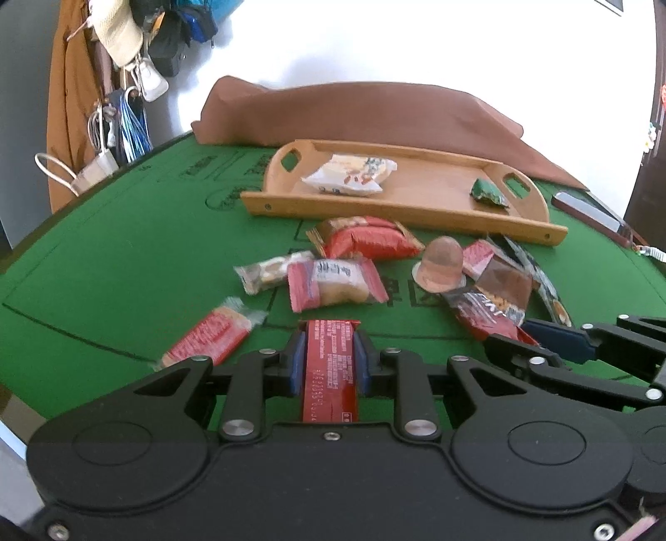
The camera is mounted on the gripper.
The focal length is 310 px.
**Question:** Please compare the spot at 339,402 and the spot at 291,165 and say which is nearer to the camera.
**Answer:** The spot at 339,402, by the look of it.

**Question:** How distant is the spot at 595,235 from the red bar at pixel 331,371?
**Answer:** Straight line: 0.466 metres.

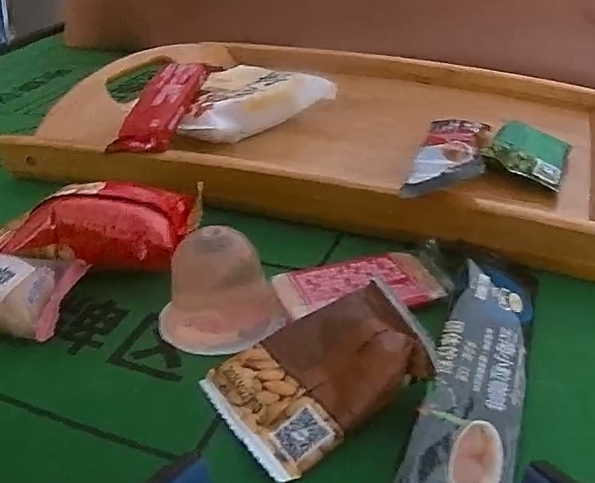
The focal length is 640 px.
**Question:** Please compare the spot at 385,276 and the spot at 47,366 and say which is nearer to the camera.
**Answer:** The spot at 47,366, by the look of it.

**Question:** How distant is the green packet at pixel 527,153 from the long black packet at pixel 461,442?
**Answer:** Straight line: 0.201 metres.

